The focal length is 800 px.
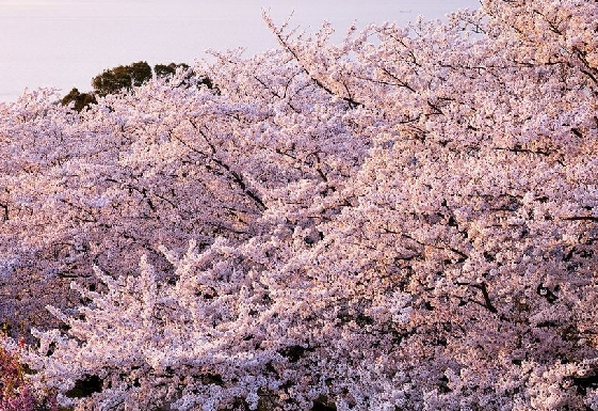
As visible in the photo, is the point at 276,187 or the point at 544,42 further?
the point at 276,187

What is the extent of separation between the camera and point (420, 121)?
15.3 meters

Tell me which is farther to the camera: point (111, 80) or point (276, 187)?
point (111, 80)

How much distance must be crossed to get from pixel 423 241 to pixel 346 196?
10.6ft

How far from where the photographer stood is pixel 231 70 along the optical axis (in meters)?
24.0

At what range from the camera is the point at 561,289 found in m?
13.8

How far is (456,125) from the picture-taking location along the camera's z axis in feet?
45.5

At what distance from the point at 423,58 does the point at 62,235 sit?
9.36m

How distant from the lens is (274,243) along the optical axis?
14.2 metres

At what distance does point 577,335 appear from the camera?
13788mm

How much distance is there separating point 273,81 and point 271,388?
11087 mm

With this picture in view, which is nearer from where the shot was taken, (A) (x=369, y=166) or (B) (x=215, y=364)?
(B) (x=215, y=364)

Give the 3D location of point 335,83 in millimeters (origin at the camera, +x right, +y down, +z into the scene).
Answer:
(866, -2916, 19203)

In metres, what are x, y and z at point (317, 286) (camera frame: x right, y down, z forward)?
(0.31, 1.38, 13.60)

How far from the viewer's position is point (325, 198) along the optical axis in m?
15.7

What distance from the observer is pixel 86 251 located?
783 inches

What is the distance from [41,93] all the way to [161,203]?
12473 mm

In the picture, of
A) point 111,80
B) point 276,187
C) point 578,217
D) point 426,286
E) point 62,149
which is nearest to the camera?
point 578,217

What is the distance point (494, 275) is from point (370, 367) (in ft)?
8.17

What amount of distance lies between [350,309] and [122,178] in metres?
7.58

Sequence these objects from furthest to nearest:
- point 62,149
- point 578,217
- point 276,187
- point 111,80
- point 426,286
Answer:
point 111,80
point 62,149
point 276,187
point 426,286
point 578,217

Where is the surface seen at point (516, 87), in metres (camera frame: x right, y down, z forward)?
(4.18, -2.28, 15.53)

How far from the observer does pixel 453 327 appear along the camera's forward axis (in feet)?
47.0
